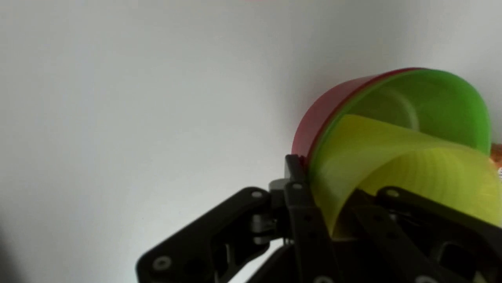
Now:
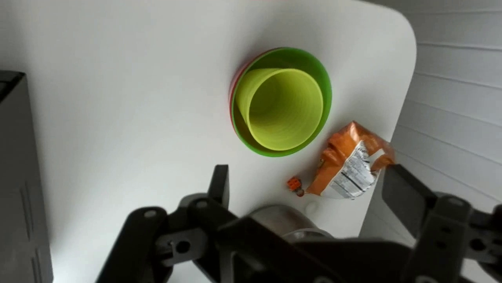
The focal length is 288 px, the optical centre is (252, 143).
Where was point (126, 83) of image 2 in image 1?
[119, 177]
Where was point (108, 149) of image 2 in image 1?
[122, 269]
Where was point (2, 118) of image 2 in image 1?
out of view
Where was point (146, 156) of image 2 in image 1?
hidden
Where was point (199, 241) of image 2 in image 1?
on the gripper
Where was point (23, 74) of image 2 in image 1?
out of view
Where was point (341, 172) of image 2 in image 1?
hidden
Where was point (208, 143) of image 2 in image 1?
hidden
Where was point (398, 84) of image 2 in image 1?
out of view
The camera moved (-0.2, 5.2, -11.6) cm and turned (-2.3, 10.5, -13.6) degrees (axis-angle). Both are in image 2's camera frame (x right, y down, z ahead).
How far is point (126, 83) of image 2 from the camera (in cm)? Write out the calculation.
In image 1: (119, 177)
Lens distortion: small
With the camera's turn undone = (119, 177) rotated by (2.3, -10.5, 13.6) degrees = (45, 126)
Parallax in x = 45 - 126 = -81 px
Pixels from centre = 45 - 252 = -207 px
Depth = (focal length * move right - pixels from centre * move ahead) / parallax = (288 * (-0.2) - (-207) * (-11.6)) / (-81) = (-57.6 - 2401.2) / (-81) = -2458.8 / (-81) = 30.4 cm
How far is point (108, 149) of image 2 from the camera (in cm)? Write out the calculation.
In image 1: (122, 269)
Lens distortion: small
With the camera's turn undone = (122, 269) rotated by (2.3, -10.5, 13.6) degrees = (26, 226)
Parallax in x = 26 - 108 = -82 px
Pixels from centre = 26 - 252 = -226 px
Depth = (focal length * move right - pixels from centre * move ahead) / parallax = (288 * (-0.2) - (-226) * (-11.6)) / (-82) = (-57.6 - 2621.6) / (-82) = -2679.2 / (-82) = 32.7 cm
